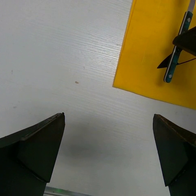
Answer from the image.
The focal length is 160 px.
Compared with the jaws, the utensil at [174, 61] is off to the right.
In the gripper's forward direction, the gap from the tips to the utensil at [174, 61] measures 5.3 in.
